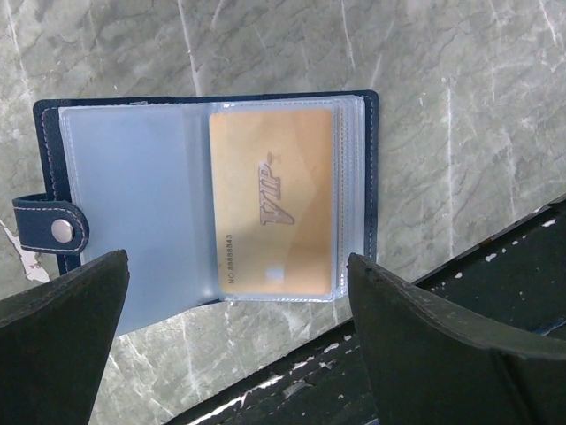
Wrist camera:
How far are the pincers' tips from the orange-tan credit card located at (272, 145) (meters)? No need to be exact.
approx 0.05 meters
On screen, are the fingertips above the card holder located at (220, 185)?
No.
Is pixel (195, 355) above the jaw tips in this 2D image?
No.
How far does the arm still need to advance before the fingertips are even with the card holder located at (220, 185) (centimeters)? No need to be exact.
About 4 centimeters.
